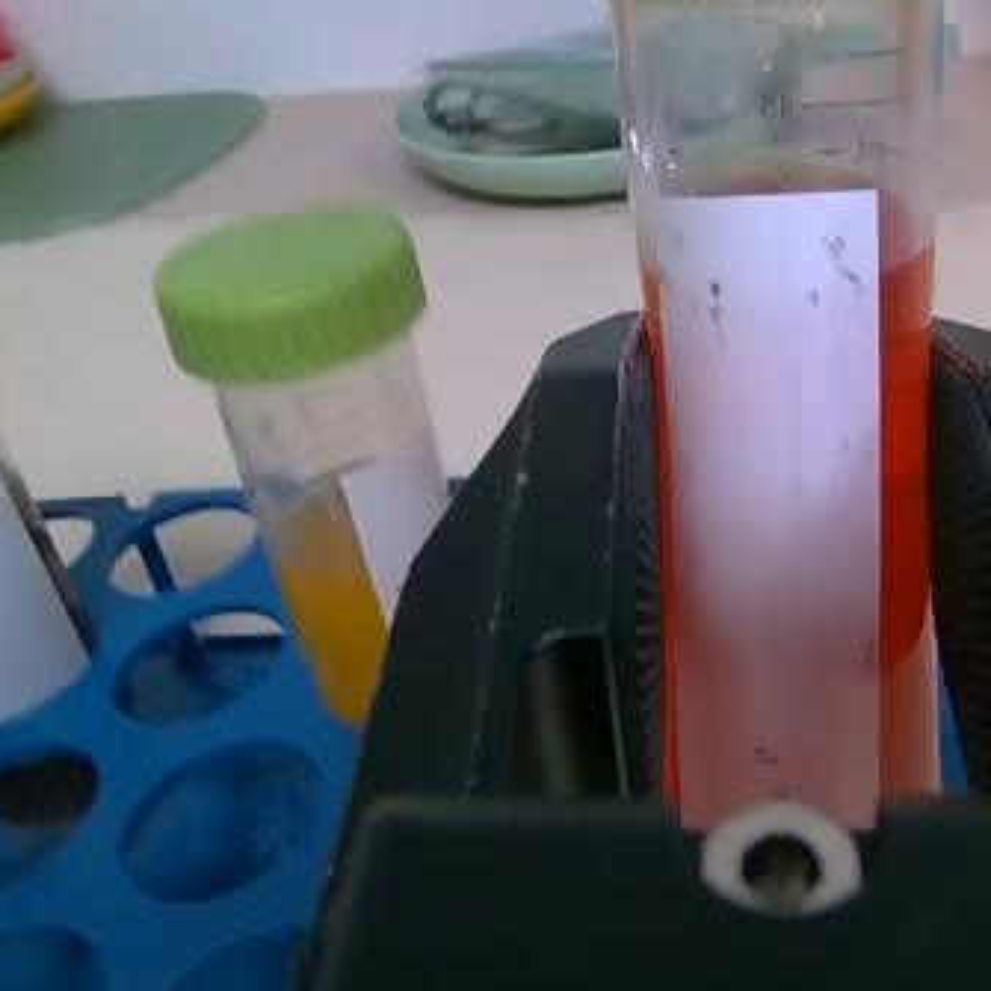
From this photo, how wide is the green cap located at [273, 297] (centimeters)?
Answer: 3 cm
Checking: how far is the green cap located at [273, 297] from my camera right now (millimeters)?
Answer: 149 mm
